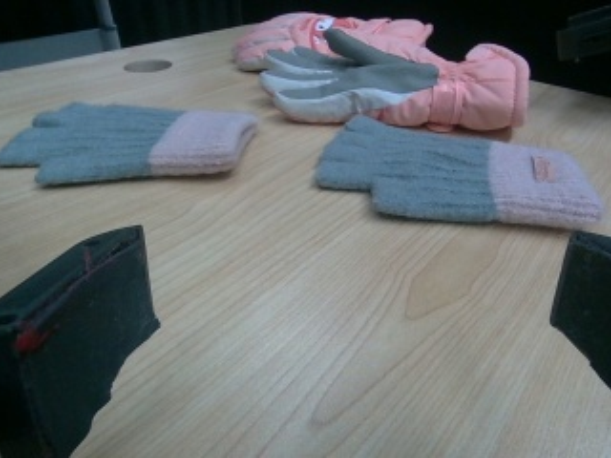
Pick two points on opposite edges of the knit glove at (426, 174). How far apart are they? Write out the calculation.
Physical size ≈ 15.4 cm
Opposite edges: (323, 156), (603, 206)
Size in the image = √((603 - 323)² + (206 - 156)²) = 284 px
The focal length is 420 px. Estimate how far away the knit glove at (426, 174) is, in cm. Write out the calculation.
Distance from the camera = focal length × physical size / size in the image = 420 × 15.4 / 284 = 22.8 cm
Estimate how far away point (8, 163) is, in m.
0.26
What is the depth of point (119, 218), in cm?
21.9
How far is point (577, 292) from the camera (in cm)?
8.2
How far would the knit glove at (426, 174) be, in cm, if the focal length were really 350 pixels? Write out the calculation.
Distance from the camera = focal length × physical size / size in the image = 350 × 15.4 / 284 = 19.0 cm
